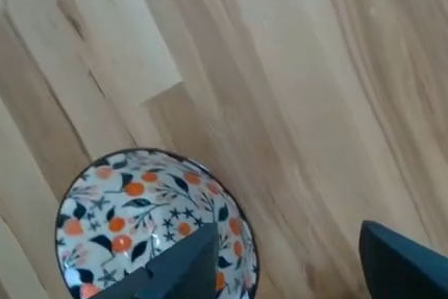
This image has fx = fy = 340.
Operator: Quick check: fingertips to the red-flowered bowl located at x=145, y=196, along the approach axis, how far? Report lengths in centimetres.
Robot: 9 centimetres.
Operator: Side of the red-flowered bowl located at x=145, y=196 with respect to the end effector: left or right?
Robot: Left.
